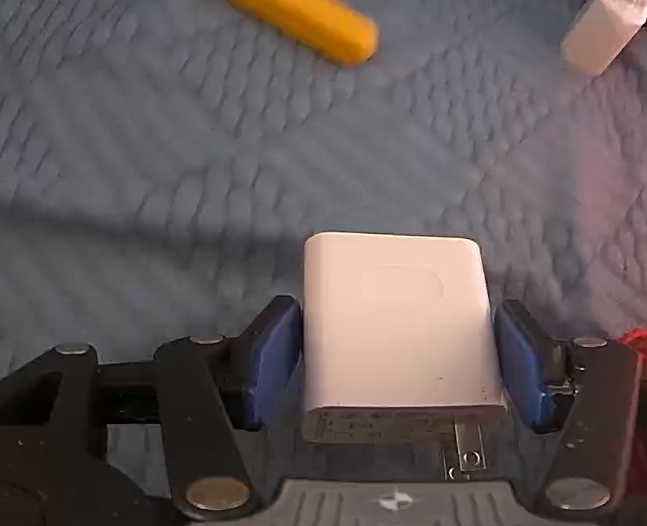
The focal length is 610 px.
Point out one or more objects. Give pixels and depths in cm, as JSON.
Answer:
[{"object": "white charger block", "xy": [397, 319], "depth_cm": 13.4}, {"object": "blue quilted cover", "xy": [319, 164], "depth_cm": 23.9}]

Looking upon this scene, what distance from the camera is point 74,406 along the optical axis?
0.082m

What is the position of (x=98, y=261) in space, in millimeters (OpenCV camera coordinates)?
(-77, 1, 198)

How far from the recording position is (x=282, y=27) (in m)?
0.246

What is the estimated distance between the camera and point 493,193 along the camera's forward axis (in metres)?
0.254

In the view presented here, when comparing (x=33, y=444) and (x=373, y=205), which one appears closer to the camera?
(x=33, y=444)

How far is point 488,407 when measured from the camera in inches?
4.94

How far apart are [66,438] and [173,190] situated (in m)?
0.153

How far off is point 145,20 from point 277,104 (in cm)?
7.0

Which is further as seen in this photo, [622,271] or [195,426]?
[622,271]

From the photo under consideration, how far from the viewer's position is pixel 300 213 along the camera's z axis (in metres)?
0.228

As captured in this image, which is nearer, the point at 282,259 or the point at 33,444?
the point at 33,444

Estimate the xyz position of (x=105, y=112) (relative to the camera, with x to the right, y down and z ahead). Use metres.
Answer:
(-0.085, -0.055, 0.220)

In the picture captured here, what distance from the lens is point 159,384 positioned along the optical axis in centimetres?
9.1

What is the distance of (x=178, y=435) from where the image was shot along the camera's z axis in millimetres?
77

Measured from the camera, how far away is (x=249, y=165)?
230 mm

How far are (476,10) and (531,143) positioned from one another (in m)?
0.083

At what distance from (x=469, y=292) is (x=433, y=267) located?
0.010 metres
